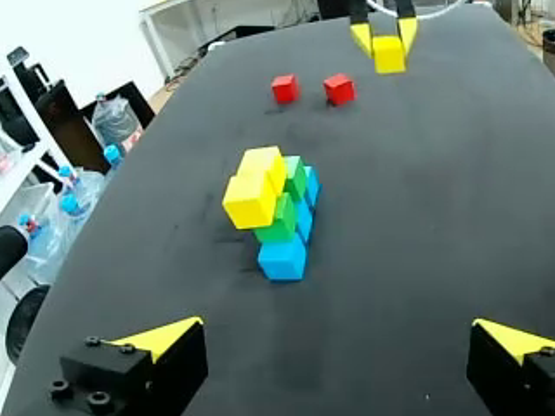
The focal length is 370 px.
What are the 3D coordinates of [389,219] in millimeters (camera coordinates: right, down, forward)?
(103, 11, 327)

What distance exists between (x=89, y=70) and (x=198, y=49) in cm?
119.7

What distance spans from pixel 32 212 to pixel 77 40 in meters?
1.421

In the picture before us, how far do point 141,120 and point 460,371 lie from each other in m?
2.286

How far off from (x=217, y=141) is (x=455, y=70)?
1.214ft

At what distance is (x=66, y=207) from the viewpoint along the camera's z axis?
3.761 feet

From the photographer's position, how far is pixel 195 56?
10.592ft

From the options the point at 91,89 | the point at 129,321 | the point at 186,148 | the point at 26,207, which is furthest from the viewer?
the point at 91,89

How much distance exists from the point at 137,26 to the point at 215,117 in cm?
262.0

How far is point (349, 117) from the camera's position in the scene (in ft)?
1.513

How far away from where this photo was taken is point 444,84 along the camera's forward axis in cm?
45.3

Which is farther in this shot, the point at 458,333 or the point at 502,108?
the point at 502,108

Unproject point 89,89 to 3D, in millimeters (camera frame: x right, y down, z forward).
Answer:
(-1391, -822, 2296)

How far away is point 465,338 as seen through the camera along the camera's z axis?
22.6 centimetres

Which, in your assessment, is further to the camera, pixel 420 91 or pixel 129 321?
pixel 420 91

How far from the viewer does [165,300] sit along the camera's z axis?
34.4 cm

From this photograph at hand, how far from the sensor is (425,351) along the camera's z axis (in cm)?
23.2

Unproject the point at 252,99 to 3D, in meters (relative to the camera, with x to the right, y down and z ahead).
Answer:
(-0.044, -0.177, 0.583)

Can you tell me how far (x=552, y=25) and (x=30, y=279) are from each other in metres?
3.346

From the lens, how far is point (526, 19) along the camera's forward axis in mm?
1975

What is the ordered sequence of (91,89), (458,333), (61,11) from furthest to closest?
(91,89) → (61,11) → (458,333)

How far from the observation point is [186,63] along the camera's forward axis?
3.165m

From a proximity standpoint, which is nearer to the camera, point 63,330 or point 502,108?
point 63,330
